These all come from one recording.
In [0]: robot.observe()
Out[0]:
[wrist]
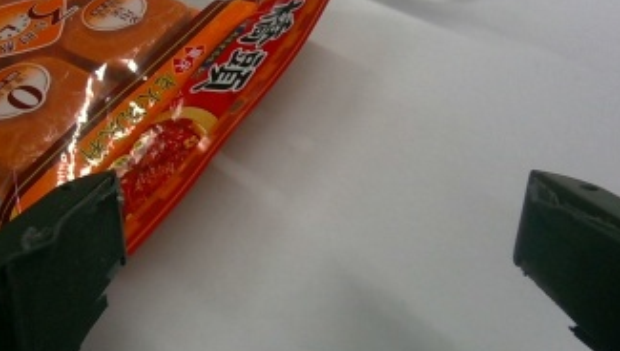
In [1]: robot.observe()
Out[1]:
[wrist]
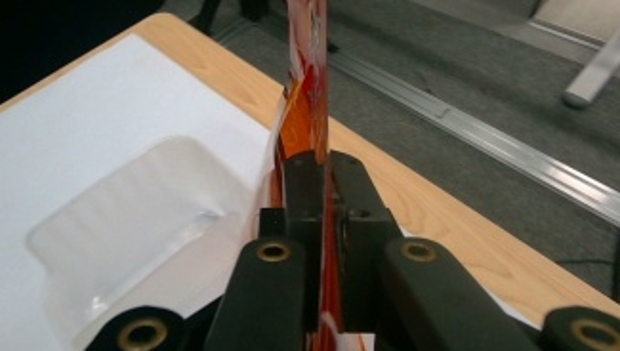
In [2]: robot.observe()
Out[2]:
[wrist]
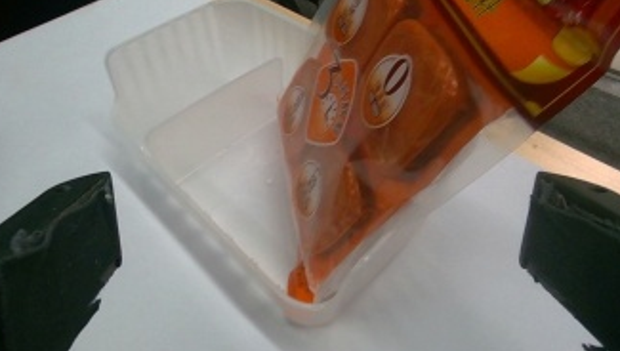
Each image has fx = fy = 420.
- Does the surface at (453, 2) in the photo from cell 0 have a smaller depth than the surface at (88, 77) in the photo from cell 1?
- yes
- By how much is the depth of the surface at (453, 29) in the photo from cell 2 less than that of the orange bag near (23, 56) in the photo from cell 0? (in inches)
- 1.1 in
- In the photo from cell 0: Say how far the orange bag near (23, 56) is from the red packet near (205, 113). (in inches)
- 4.3 in
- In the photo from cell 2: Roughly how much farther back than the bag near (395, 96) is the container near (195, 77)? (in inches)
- 6.3 in
